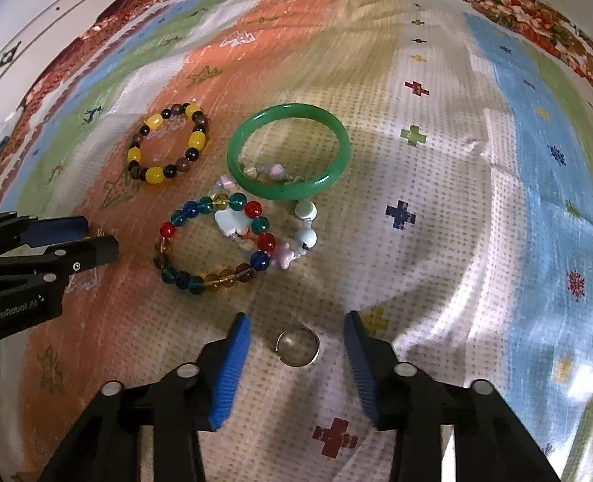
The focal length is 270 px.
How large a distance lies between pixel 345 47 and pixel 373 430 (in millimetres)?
291

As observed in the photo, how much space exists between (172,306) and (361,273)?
0.326 feet

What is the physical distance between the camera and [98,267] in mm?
144

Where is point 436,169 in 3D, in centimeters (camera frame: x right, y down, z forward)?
(8.2, -4.3, 13.8)

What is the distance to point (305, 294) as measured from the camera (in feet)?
0.409

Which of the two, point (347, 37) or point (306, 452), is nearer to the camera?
point (306, 452)

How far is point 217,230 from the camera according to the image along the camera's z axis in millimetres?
143

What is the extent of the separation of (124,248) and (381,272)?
0.506ft

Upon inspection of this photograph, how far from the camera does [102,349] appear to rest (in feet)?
0.400

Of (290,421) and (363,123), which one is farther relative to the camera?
(363,123)

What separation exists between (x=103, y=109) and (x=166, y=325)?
26.9 cm

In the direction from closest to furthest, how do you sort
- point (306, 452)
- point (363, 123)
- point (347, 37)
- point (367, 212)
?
1. point (306, 452)
2. point (367, 212)
3. point (363, 123)
4. point (347, 37)

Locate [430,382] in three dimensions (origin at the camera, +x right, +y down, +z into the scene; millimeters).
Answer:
(40, 42, 64)

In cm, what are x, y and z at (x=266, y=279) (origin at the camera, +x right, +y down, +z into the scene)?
(-1.5, 1.9, 13.0)

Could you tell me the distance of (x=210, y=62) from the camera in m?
0.219

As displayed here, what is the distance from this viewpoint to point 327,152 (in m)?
0.153

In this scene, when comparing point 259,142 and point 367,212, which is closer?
point 367,212

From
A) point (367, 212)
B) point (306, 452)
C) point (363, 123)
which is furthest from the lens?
point (363, 123)

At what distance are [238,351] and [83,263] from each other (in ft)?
0.340

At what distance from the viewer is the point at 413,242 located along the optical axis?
125 mm

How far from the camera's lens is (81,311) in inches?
5.21

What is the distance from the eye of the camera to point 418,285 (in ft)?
0.385

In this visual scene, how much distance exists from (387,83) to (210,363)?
8.25 inches
